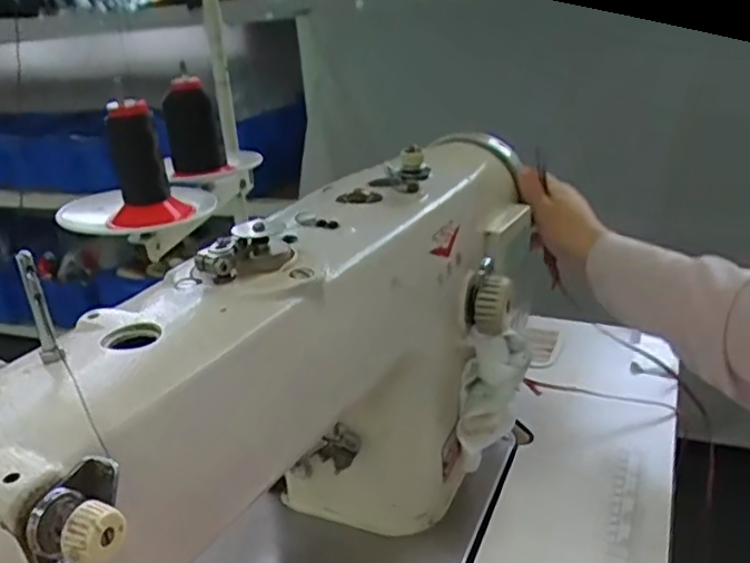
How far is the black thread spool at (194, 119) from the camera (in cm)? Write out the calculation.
Edge pixels: (183, 75), (201, 174)
True size ≈ 9.8 cm
Size in pixels = sqrt((201 - 183)^2 + (174 - 75)^2) = 101 px
Focal length ≈ 660 px
Distance = focal length * true size / size in pixels = 660 * 9.8 / 101 = 64.0 cm
